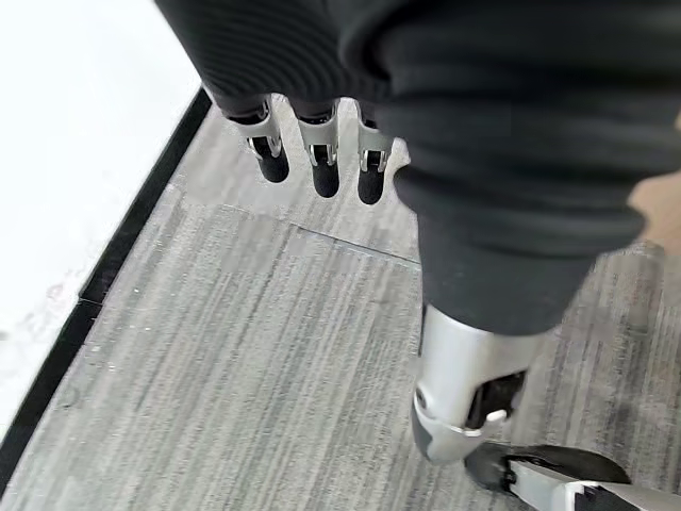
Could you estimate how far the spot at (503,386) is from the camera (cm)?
10.2 cm

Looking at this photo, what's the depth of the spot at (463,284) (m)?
0.077 m

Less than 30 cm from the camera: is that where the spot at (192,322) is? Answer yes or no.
No

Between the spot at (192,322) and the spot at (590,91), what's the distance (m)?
0.668 m

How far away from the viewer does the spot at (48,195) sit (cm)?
55.0 cm

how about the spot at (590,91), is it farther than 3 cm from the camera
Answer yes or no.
Yes

